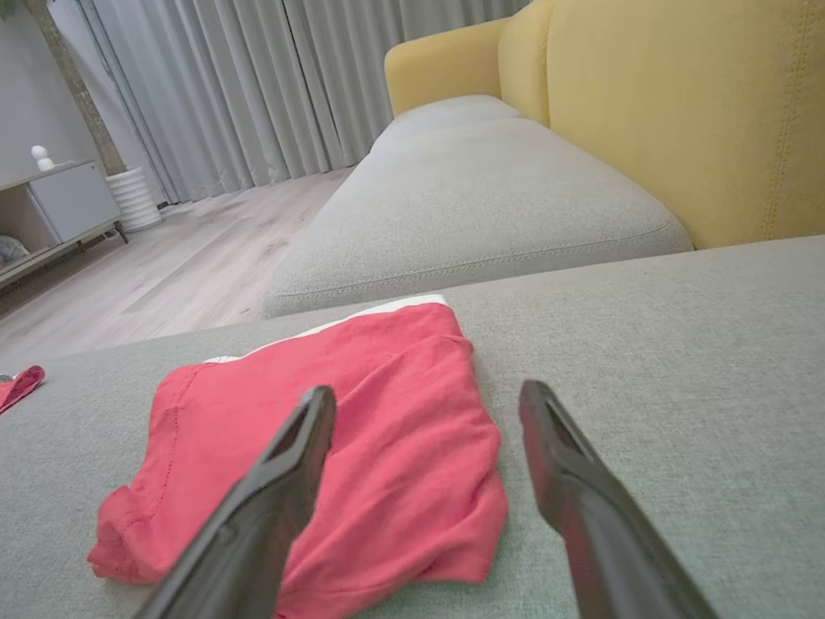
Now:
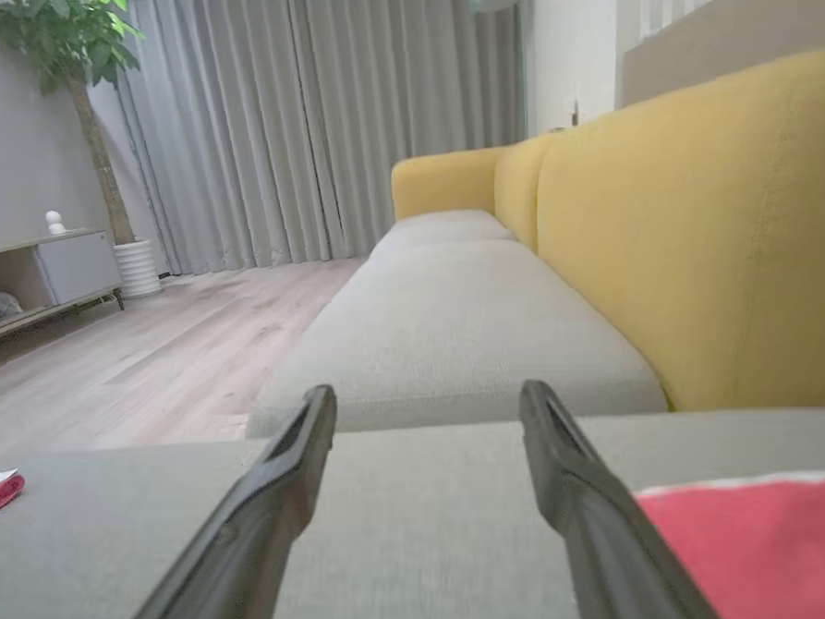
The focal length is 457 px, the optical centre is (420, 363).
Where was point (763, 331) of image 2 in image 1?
[804, 154]
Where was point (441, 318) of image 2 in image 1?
[449, 192]
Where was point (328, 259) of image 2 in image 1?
[327, 170]
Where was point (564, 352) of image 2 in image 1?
[583, 210]
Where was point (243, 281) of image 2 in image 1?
[243, 201]
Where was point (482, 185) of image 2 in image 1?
[485, 67]
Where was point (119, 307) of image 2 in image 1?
[123, 241]
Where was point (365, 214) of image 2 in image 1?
[361, 120]
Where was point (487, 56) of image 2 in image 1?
out of view
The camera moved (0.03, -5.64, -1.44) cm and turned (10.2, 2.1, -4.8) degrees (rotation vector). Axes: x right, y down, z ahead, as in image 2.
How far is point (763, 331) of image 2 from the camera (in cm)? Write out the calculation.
Same point in image 1: (804, 154)
Lens distortion: too large to triangulate
Depth by eye: about 47.6 cm
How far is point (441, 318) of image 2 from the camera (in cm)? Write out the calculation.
Same point in image 1: (449, 192)
Lens distortion: small
With the camera's turn undone = (449, 192) rotated by (-10.2, -2.1, 4.8) degrees = (441, 282)
Shift in y = 282 - 318 = -36 px
Pixels from centre = 282 - 363 = -81 px
Depth = (focal length * move down - pixels from centre * move ahead) / shift = (457 * (-5.64) - (-81) * (-1.44)) / (-36) = (-2577.48 - 116.64) / (-36) = -2694.12 / (-36) = 74.8 cm
